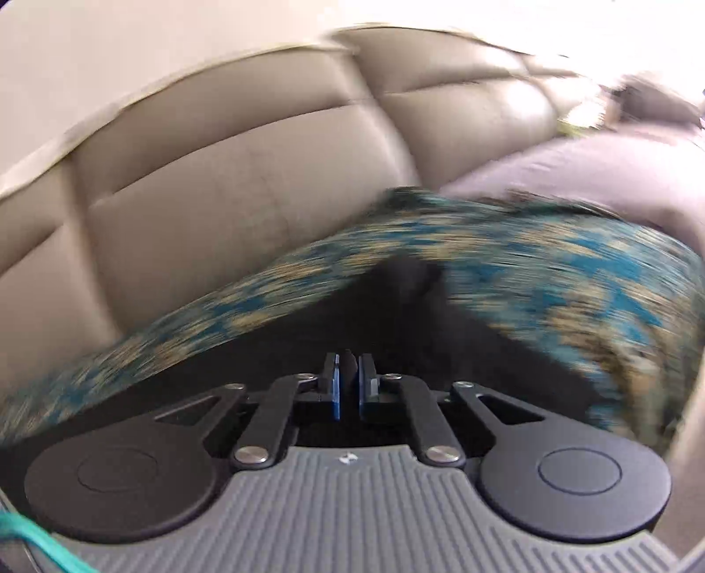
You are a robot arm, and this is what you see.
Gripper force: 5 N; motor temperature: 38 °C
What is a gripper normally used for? It is used to grasp and hold objects.
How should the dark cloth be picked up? Pinch a raised fold and lift gently.
So how far away from us is the surface at x=536, y=160 in this picture? I need it in centimeters. 56.9 centimeters.
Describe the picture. A gripper points towards dark cloth and a patterned blue and beige fabric, in front of a padded greyish-beige backrest.
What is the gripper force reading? 5 N
Camera distance of the surface at x=548, y=220? I need it in centimeters. 31.2 centimeters.
